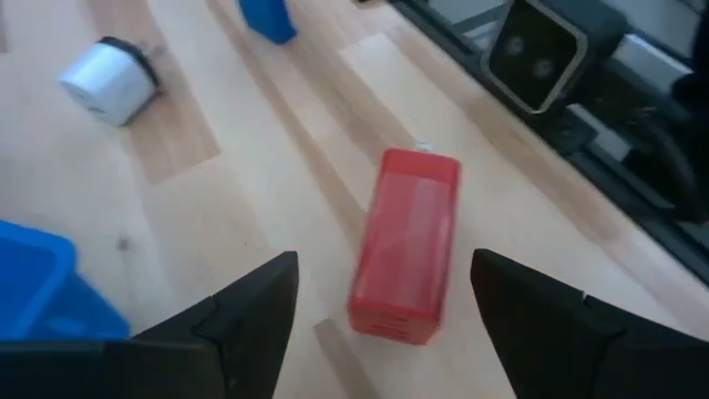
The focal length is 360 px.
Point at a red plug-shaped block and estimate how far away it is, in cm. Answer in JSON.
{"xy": [406, 246], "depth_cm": 10.6}
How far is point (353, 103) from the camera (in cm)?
19.9
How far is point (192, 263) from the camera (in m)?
0.155
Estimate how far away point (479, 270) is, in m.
0.101
